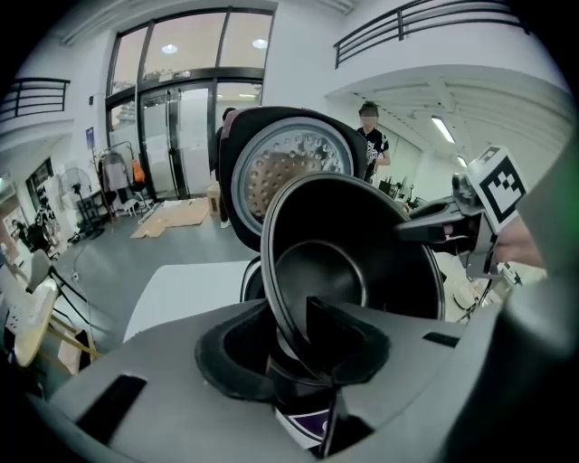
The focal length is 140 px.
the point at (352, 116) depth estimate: 2.34 m.
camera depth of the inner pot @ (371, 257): 0.17 m.
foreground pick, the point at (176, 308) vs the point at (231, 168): The point at (231, 168).
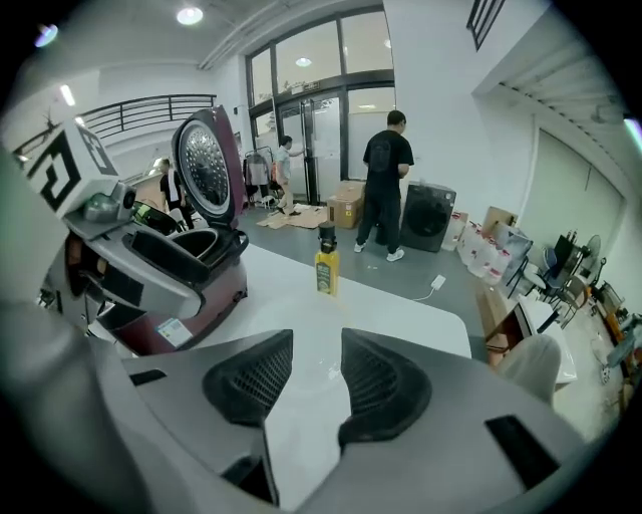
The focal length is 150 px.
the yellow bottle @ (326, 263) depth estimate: 0.32 m.
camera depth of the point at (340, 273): 1.61 m.
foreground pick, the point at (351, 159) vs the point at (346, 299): The point at (346, 299).
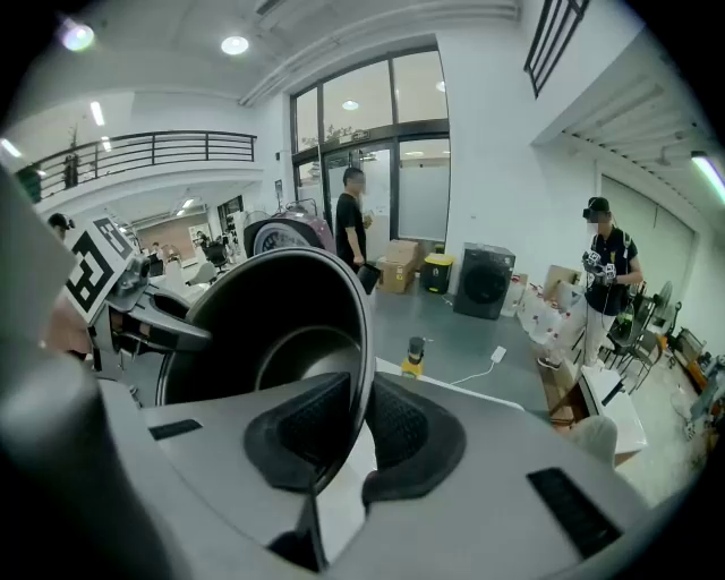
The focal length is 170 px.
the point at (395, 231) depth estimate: 3.06 m.
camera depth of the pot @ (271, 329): 0.20 m.
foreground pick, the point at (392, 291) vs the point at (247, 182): The point at (392, 291).
